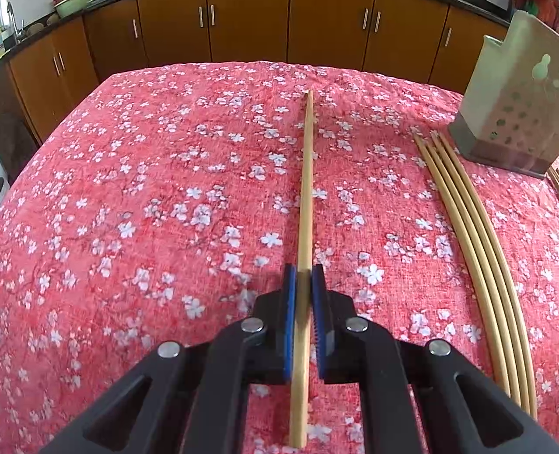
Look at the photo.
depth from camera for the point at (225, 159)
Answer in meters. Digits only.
0.182
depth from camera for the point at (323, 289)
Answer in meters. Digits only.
0.100
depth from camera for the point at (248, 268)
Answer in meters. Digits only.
0.135
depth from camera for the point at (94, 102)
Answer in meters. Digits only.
0.250
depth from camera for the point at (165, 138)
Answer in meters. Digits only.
0.198
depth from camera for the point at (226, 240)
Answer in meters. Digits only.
0.145
